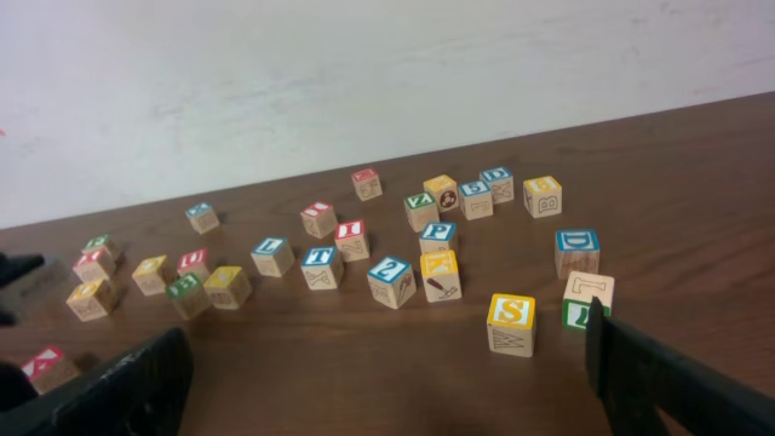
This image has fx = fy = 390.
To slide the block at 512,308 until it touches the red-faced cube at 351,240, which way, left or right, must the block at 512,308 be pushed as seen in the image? left
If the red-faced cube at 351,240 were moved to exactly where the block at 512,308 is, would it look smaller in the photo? no
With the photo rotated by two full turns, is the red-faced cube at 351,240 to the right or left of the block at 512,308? left
